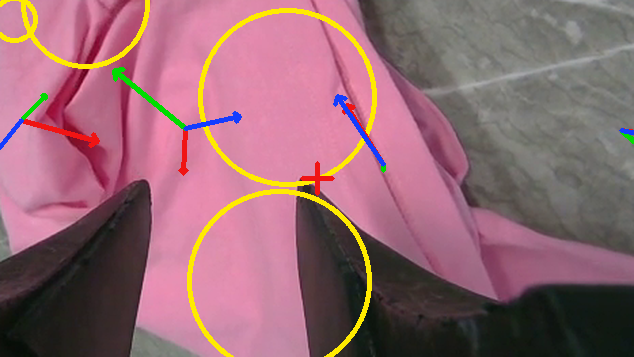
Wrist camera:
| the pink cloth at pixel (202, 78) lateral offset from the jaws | 14 millimetres left. |
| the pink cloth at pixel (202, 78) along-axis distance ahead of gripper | 105 millimetres. |
